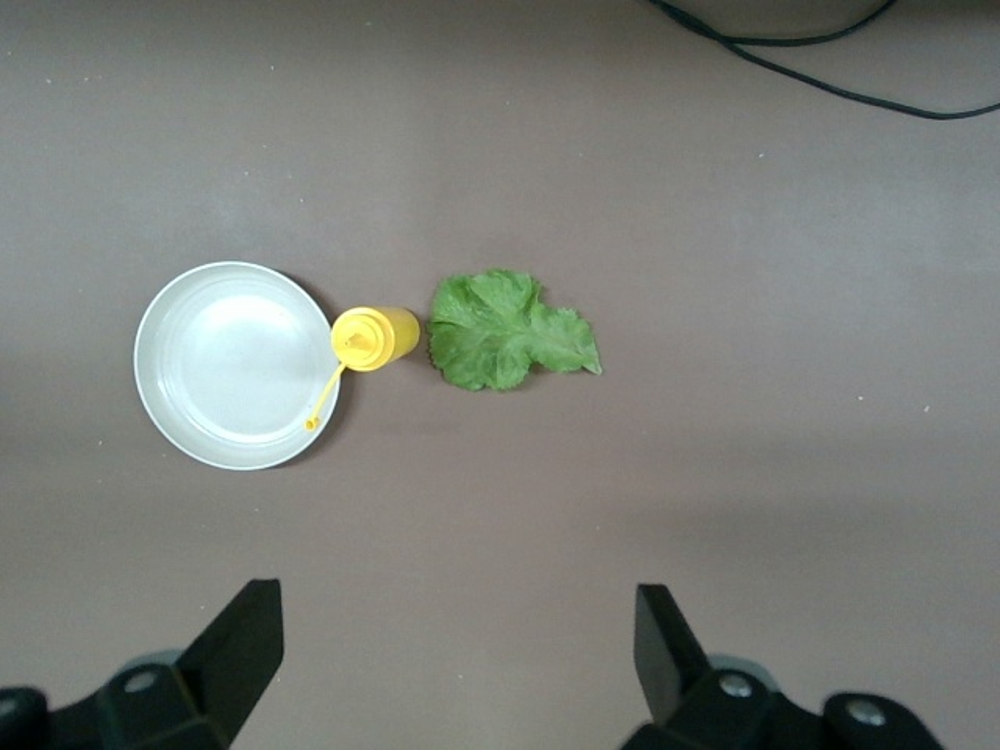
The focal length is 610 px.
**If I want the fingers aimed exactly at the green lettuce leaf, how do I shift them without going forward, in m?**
Right by 0.003 m; up by 0.058 m.

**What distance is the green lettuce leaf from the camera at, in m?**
0.559 m.

